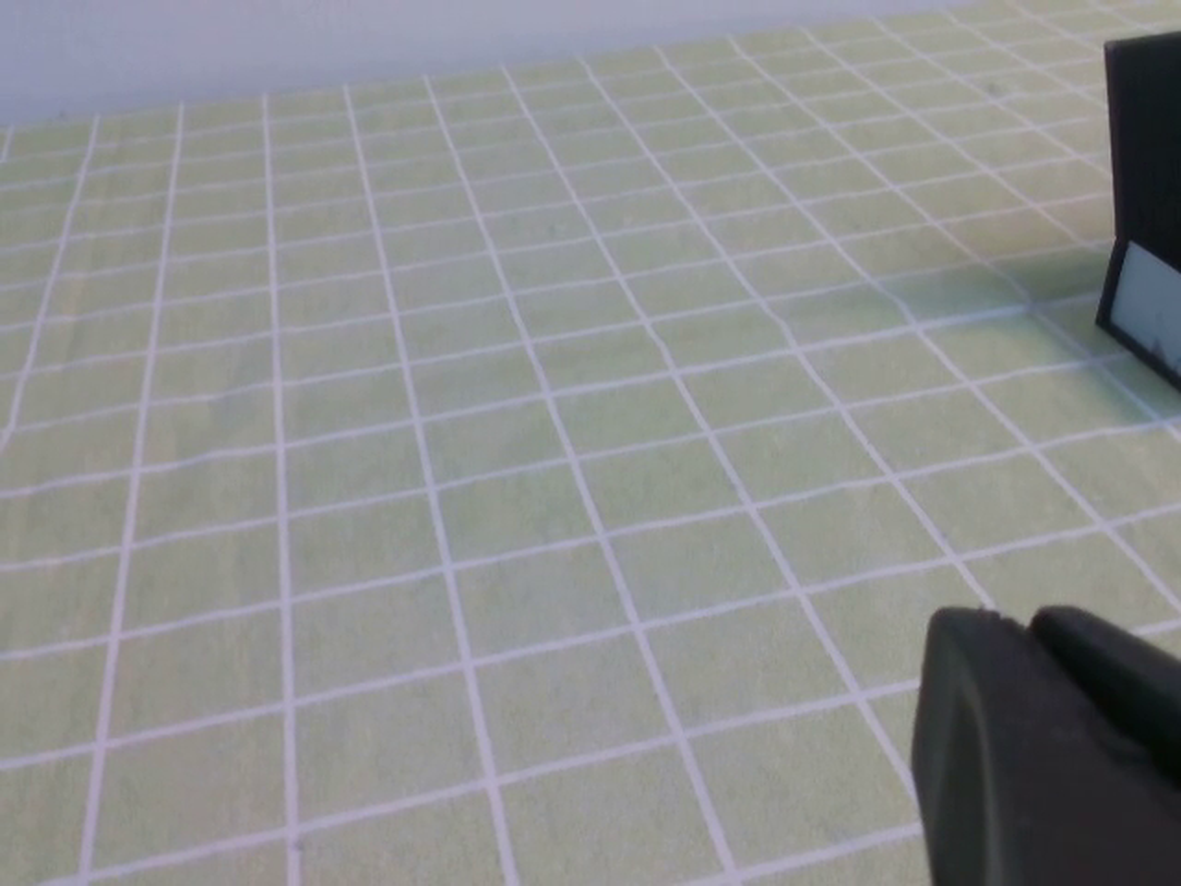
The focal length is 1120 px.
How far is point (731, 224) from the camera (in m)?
0.506
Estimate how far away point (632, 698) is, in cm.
29.2
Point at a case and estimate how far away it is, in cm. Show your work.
Position in the image: (1148, 185)
Opposite edges: (1138, 39), (1138, 357)
Span in pixels = 357 - 39 = 318 px
Actual span ~ 10.9 cm
Depth = focal length * actual span / span in pixels = 1120 * 10.9 / 318 = 38.4 cm
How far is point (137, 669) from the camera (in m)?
0.311
